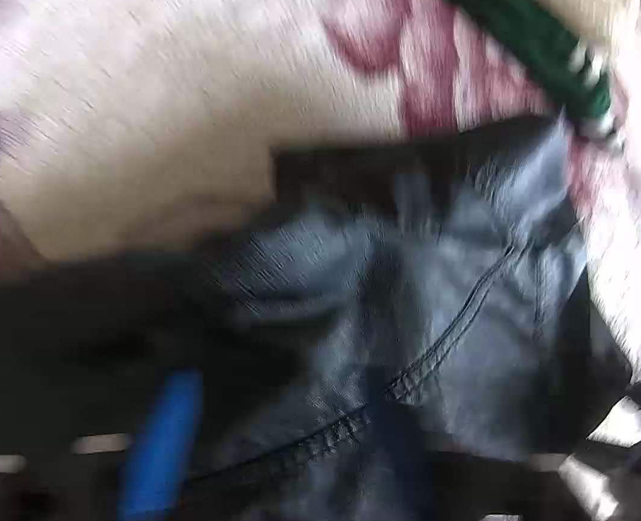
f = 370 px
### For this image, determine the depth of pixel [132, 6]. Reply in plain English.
I'd say 6.6in.

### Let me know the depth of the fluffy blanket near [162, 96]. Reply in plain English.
I'd say 6.6in.

